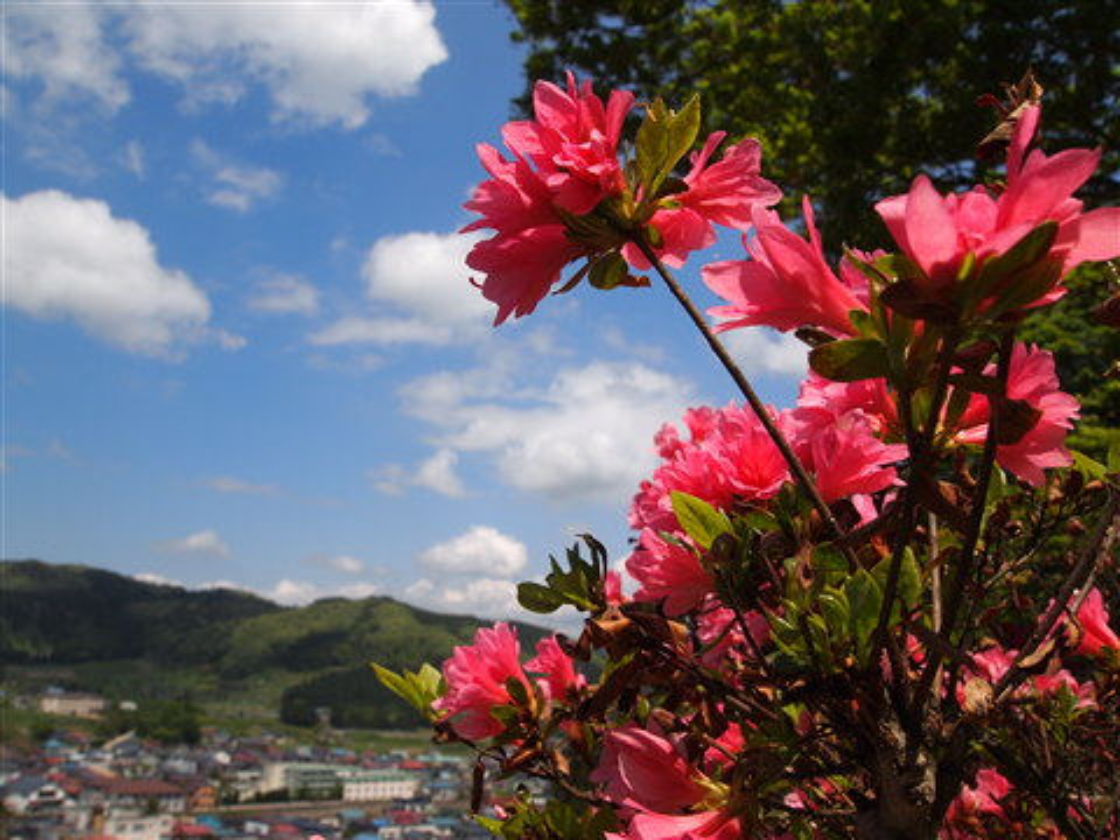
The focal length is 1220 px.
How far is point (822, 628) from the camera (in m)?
0.38
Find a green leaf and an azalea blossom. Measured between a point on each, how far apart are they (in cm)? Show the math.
Green leaf: pixel (666, 141), depth ~ 38.5 cm
Azalea blossom: pixel (782, 281), depth ~ 34.1 cm
Gap in the image plane ~ 5.7 cm
Depth gap = 38.5 - 34.1 = 4.4 cm
Total distance = sqrt(gap in the image plane**2 + depth gap**2) = sqrt(5.7**2 + 4.4**2) = 7.2 cm
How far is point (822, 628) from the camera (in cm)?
38.2
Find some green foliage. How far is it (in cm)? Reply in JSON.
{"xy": [568, 582], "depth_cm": 46.2}
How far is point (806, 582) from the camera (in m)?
0.39
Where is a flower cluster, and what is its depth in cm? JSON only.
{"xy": [591, 197], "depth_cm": 38.0}
